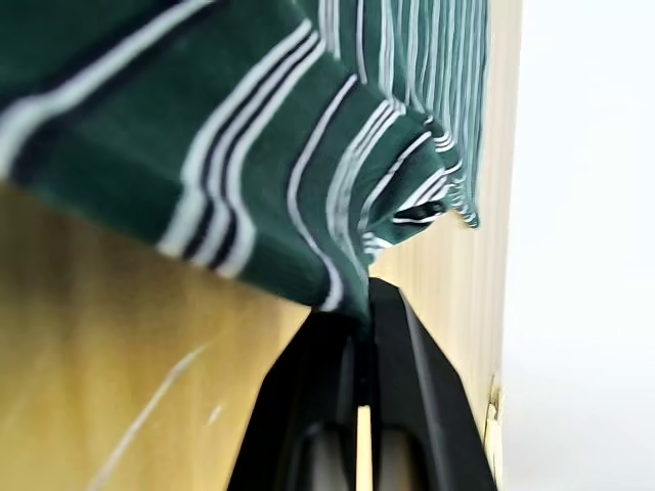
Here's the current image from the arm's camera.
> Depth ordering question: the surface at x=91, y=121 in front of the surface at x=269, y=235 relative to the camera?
yes
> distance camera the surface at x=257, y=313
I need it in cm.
approx. 10.0cm
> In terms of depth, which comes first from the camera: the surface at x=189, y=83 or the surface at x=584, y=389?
the surface at x=189, y=83
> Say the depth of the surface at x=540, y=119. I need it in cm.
approx. 56.9cm
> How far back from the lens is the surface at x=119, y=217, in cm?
approx. 6.2cm
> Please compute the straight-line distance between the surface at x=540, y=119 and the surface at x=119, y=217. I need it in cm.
approx. 70.7cm
